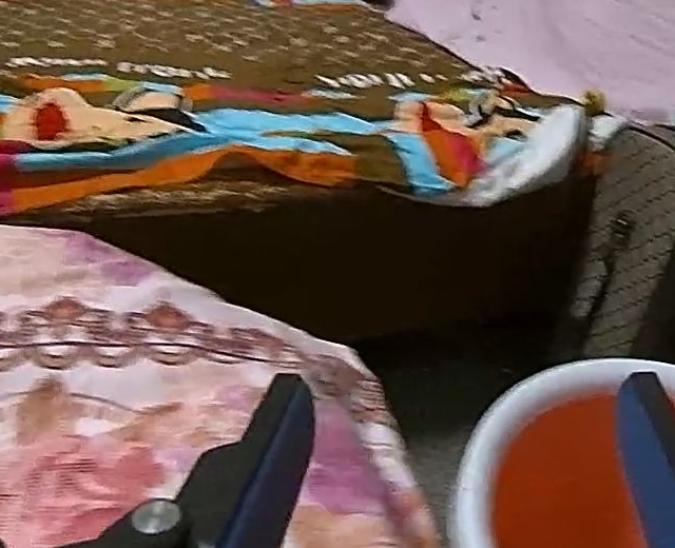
Can you tell how far the surface at (658,446) is from the camera (inches)? Digits only. Answer: 3
Report the depth value at the surface at (97,314). (Unit: inches) Digits only. Answer: 11
How far is the surface at (75,321) from me, looking through this camera (inches)? Digits only. Answer: 10
Compute the depth of the brown patchwork bedspread at (175,85) in camera coordinates. (Unit: inches) Digits only. Answer: 38
what is distance of the surface at (14,64) to the camera
(Unit: inches) Digits only. Answer: 37
